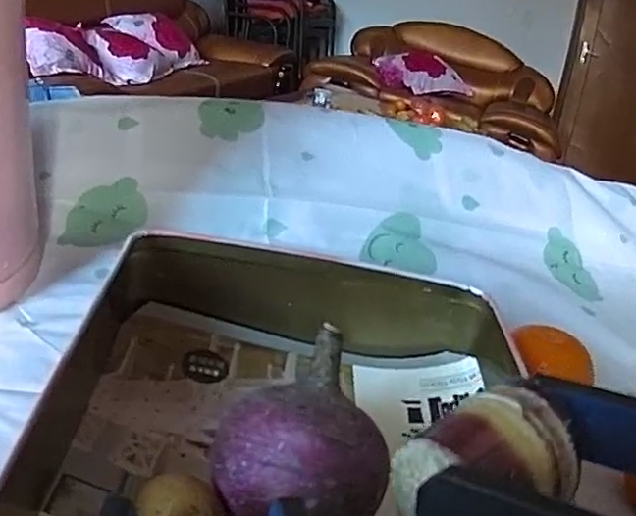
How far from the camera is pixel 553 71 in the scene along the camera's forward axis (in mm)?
3927

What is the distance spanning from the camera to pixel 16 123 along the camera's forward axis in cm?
23.9

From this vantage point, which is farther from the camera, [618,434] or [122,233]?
[122,233]

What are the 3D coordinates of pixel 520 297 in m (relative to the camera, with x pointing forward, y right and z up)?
(0.355, 0.125, -0.020)

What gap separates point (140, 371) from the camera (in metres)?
0.221

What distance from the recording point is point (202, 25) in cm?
356.6

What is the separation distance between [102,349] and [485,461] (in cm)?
14.3

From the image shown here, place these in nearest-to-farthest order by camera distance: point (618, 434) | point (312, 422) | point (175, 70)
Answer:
point (618, 434) < point (312, 422) < point (175, 70)

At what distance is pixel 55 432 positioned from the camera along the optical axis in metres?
0.155

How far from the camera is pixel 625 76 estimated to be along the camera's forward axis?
3792mm

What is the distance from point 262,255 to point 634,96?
4.445 metres

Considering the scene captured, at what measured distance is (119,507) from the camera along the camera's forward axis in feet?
0.331

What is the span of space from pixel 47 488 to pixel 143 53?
2.726 metres

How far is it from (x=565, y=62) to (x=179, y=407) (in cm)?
439.9

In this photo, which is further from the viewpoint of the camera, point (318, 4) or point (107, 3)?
point (318, 4)

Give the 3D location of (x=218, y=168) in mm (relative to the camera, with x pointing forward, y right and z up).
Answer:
(367, -60, 56)

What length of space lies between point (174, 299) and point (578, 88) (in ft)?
14.321

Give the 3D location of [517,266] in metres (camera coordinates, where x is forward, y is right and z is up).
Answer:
(0.394, 0.136, -0.002)

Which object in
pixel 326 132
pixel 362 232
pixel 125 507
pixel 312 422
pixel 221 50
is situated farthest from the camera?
pixel 221 50

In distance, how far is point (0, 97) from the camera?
223 mm

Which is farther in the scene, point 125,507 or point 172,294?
point 172,294

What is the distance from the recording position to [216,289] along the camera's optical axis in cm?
25.0

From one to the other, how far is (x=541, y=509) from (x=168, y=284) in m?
0.187
